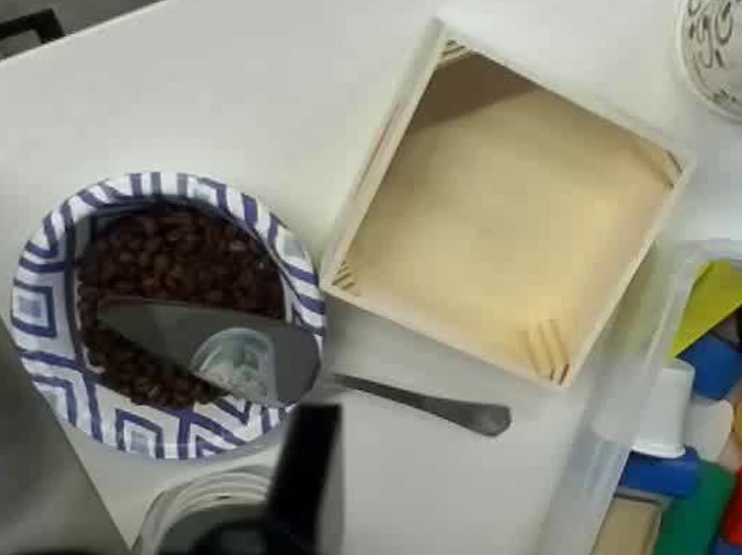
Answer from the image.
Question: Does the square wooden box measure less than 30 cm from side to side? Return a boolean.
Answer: True

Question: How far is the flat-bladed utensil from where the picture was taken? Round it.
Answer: Roughly 53 cm

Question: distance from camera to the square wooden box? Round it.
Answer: Roughly 53 cm

